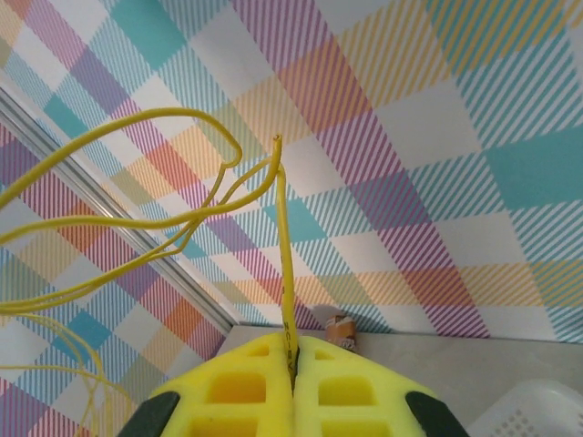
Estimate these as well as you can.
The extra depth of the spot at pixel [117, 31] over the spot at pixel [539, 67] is 18.2 centimetres.
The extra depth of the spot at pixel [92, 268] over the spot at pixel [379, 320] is 12.0 centimetres.
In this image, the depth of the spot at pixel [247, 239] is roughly 70.5 centimetres.
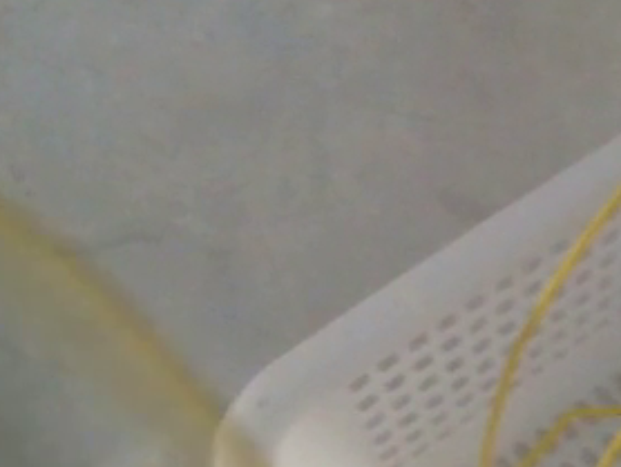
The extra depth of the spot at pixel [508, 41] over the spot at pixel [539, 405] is 7.6 centimetres.
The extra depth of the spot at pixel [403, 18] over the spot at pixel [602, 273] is 11.9 centimetres.
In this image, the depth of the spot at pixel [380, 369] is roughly 25.0 centimetres.
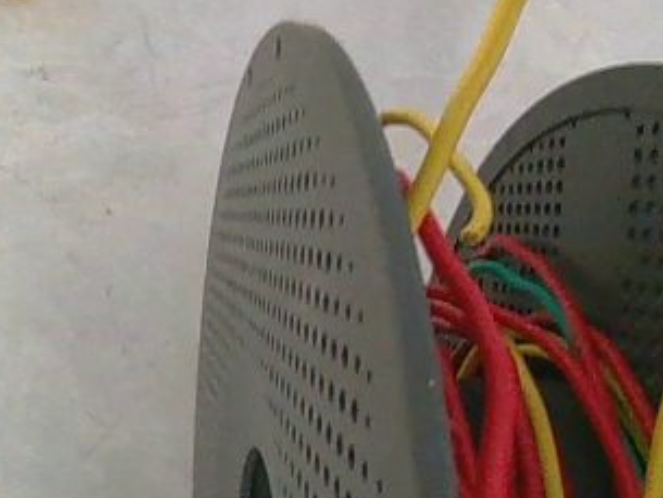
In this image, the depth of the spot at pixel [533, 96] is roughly 31.3 centimetres.
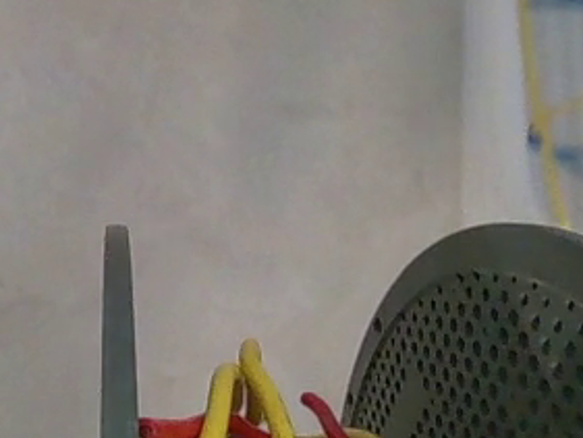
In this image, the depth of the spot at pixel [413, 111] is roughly 47.6 centimetres.
